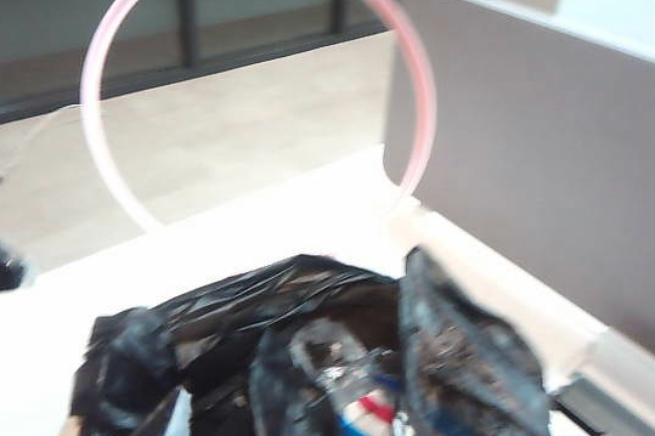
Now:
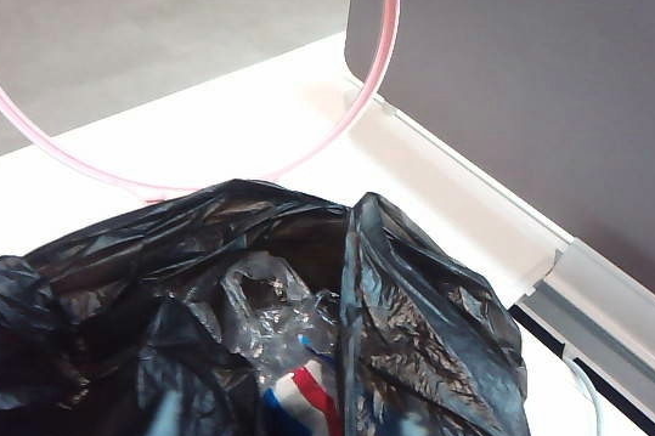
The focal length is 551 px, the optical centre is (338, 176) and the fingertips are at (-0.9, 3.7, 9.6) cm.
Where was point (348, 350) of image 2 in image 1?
[407, 355]
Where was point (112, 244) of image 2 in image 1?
[210, 304]
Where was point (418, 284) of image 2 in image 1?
[458, 317]
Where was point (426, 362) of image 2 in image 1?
[468, 369]
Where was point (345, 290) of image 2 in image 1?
[402, 316]
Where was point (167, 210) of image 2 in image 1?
[251, 277]
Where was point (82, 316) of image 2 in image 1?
[186, 362]
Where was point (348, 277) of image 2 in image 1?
[403, 306]
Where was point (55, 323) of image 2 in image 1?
[170, 362]
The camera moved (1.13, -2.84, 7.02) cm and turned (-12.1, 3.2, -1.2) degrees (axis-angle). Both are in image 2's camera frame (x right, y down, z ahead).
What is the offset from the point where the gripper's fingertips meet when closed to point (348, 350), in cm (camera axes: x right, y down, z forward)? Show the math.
In image 1: (407, 355)
Lens distortion: small
With the camera's turn undone = (407, 355) rotated by (12.1, -3.2, 1.2) degrees = (371, 233)
Parallax in y = 233 − 350 = -117 px
Pixels from centre = 233 − 176 = 57 px
Depth = (focal length × move down − pixels from centre × move ahead) ÷ parallax = (551 × (-2.84) − 57 × 7.02) ÷ (-117) = (-1564.84 − 400.14) ÷ (-117) = -1964.98 ÷ (-117) = 16.8 cm
Right of the camera = (x − centre x) × depth ÷ focal length = (348 − 338) × 16.8 ÷ 551 = 0.3 cm
Down from the camera = (y − centre y) × depth ÷ focal length = (350 − 176) × 16.8 ÷ 551 = 5.3 cm
From the fingertips = (right, down, depth) − fingertips = (0.3, 5.3, 16.8) − (-0.9, 3.7, 9.6) = (1.2, 1.6, 7.2) cm
Between the fingers? no
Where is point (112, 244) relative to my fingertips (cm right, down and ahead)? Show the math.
In image 1: (210, 304)
Lens distortion: small
With the camera's turn undone = (210, 304) rotated by (12.1, -3.2, 1.2) degrees = (179, 183)
Parallax in x = 179 − 112 = 67 px
Pixels from centre = 179 − 338 = -159 px
Depth = (focal length × move right − pixels from centre × move ahead) ÷ parallax = (551 × 1.13 − (-159) × 7.02) ÷ 67 = (622.63 − (-1116.18)) ÷ 67 = 1738.81 ÷ 67 = 26.0 cm
Right of the camera = (x − centre x) × depth ÷ focal length = (112 − 338) × 26.0 ÷ 551 = -10.7 cm
Down from the camera = (y − centre y) × depth ÷ focal length = (244 − 176) × 26.0 ÷ 551 = 3.2 cm
From the fingertips = (right, down, depth) − fingertips = (-10.7, 3.2, 26.0) − (-0.9, 3.7, 9.6) = (-9.8, -0.5, 16.4) cm
Between the fingers? no
